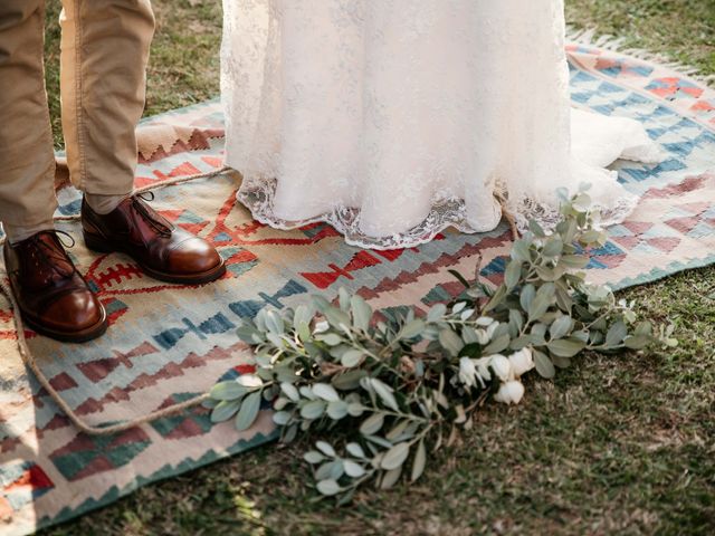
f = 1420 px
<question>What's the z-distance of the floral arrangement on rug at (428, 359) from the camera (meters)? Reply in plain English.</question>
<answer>The floral arrangement on rug at (428, 359) sits 2.265 m from the camera.</answer>
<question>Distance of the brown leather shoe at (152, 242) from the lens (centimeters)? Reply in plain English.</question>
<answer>Seen from the camera, the brown leather shoe at (152, 242) lies at a depth of 251.1 cm.</answer>
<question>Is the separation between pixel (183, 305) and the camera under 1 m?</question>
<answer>no</answer>
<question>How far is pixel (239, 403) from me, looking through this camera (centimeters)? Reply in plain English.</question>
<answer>The z-distance from the camera to pixel (239, 403) is 221.0 cm.</answer>
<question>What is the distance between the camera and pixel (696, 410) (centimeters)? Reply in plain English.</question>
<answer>Along the camera's viewing axis, pixel (696, 410) is 223.3 cm out.</answer>
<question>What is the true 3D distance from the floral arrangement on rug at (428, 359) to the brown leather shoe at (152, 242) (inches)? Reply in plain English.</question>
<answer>Taking depth into account, the floral arrangement on rug at (428, 359) and the brown leather shoe at (152, 242) are 22.3 in apart.</answer>
